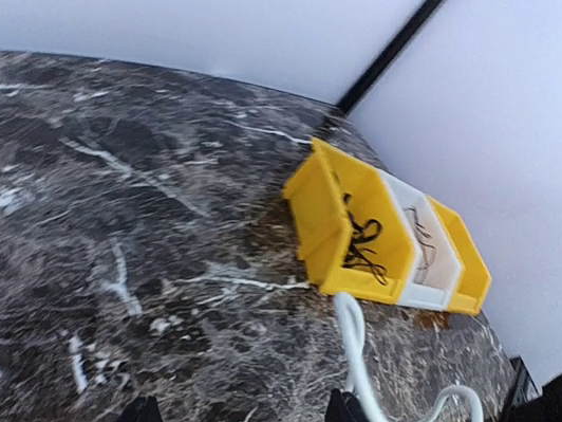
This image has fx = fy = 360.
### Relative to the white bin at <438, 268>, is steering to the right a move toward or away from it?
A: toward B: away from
A: toward

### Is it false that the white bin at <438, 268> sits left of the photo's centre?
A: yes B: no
A: yes

